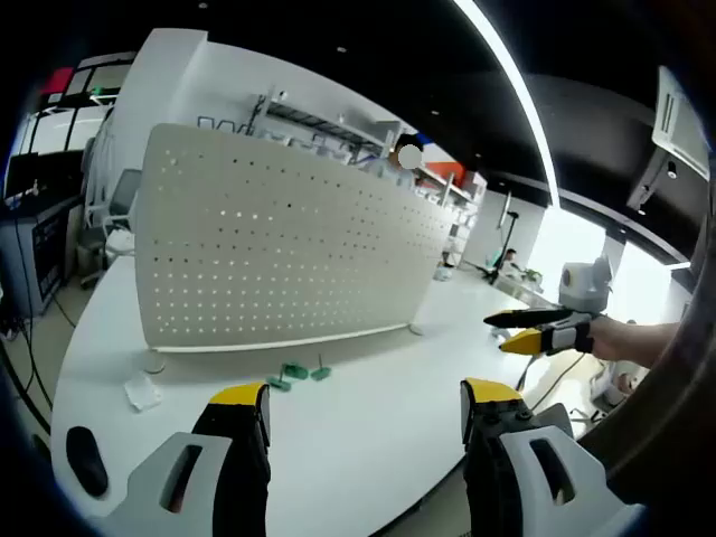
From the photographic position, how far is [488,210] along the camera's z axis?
4855 millimetres

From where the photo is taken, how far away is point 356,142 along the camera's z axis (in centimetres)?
283.2

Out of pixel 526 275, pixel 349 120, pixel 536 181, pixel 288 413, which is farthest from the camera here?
pixel 536 181

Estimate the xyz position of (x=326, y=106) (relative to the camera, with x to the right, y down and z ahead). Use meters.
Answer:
(-0.457, -2.100, 2.444)

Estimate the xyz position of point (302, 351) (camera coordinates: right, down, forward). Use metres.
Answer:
(-0.125, 0.165, 0.469)

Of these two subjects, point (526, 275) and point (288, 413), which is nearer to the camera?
point (288, 413)

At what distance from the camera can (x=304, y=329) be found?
0.484 metres

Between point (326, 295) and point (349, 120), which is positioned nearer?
point (326, 295)

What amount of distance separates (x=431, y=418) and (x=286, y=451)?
268mm

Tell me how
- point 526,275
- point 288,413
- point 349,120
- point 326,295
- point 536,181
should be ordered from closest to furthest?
1. point 288,413
2. point 326,295
3. point 349,120
4. point 526,275
5. point 536,181

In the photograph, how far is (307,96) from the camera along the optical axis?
7.359ft

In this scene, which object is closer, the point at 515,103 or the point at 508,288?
the point at 515,103

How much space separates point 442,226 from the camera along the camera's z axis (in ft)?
2.067

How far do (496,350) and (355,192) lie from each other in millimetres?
713

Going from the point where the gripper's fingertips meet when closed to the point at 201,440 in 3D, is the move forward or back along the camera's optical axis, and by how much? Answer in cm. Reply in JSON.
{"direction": "back", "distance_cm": 7.3}

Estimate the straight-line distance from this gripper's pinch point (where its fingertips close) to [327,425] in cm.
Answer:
26.9

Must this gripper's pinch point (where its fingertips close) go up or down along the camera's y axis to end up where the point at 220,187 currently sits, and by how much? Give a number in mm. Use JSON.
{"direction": "up", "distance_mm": 172}

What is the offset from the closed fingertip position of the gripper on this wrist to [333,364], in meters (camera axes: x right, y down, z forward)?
(-0.056, 0.137, 0.339)

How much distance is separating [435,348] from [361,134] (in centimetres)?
256.1

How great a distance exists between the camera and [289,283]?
0.417 meters

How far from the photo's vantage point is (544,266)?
160.84 inches

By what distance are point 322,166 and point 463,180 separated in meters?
5.233

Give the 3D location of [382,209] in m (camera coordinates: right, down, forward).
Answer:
(0.041, -0.130, 0.475)

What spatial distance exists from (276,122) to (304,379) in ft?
9.077

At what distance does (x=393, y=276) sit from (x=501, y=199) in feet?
17.962

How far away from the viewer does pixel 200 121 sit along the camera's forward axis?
169.3 cm

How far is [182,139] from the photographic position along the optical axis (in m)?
0.212
